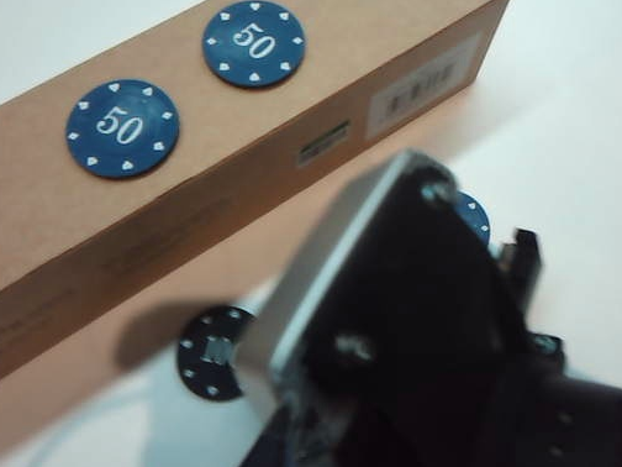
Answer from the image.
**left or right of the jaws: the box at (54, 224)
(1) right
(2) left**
(2) left

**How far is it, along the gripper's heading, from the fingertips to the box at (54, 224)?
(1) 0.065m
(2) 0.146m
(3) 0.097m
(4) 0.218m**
(3) 0.097m

